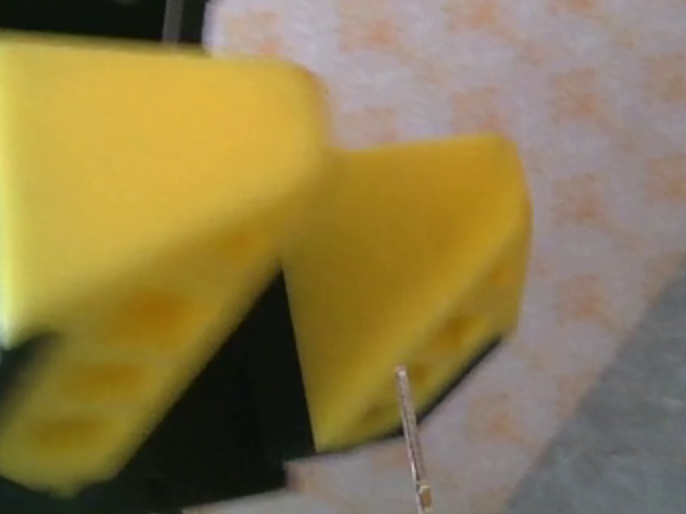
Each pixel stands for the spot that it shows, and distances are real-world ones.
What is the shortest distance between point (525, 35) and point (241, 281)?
25.30 inches

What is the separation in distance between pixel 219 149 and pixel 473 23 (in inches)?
24.78

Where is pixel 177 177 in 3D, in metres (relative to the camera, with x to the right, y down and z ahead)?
(-0.017, -0.008, 0.083)

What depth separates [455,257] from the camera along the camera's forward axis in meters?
0.12

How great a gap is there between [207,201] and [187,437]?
0.251 ft

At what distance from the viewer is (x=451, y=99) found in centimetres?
67.8

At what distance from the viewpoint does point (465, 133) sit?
0.68 m

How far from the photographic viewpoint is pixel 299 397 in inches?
5.73

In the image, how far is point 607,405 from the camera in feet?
2.08

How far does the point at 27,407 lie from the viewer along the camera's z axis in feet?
0.30

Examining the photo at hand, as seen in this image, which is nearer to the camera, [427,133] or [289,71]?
[289,71]

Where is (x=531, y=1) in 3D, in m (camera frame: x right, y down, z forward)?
(0.165, -0.224, 0.673)

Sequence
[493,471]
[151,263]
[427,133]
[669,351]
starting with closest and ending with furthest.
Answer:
[151,263], [669,351], [427,133], [493,471]

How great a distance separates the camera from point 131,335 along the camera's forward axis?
8.8cm

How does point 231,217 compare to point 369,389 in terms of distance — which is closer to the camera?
point 231,217

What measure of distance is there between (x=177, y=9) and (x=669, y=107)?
2.071ft

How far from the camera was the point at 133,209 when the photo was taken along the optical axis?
82mm

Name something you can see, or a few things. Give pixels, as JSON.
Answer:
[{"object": "key", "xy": [419, 457]}]
